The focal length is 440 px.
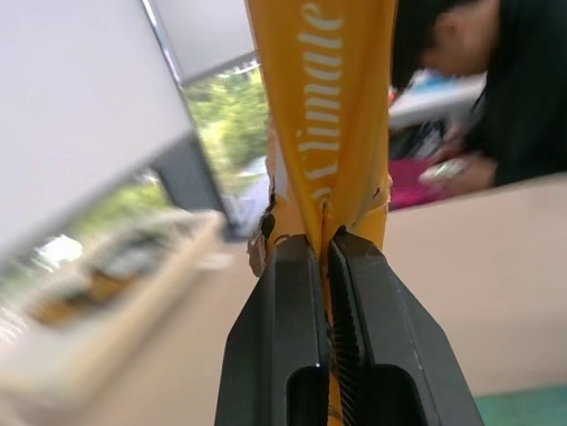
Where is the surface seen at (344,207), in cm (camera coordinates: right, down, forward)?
(1.3, -0.1, 9.1)

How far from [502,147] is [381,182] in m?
0.92

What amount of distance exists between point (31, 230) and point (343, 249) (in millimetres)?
827

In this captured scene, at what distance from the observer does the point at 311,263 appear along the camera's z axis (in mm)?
79

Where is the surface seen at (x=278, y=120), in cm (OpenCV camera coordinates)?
(-0.1, -1.8, 8.5)

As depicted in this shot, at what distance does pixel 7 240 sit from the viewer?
2.393 ft

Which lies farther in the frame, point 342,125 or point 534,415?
point 534,415

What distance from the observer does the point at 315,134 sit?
0.09m

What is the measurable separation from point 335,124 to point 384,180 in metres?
0.02

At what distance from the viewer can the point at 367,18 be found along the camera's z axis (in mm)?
77

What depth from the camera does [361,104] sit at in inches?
3.31

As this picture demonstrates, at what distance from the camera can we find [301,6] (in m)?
0.07

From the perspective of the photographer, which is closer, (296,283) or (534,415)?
(296,283)

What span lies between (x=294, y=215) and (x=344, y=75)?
0.03 m

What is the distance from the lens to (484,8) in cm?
88.8

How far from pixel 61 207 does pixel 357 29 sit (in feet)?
2.87

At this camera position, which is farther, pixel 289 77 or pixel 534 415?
pixel 534 415

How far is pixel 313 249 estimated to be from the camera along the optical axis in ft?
0.28

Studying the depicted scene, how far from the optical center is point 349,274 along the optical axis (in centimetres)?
7.8

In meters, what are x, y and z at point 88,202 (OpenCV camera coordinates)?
(-0.399, -0.021, 0.893)
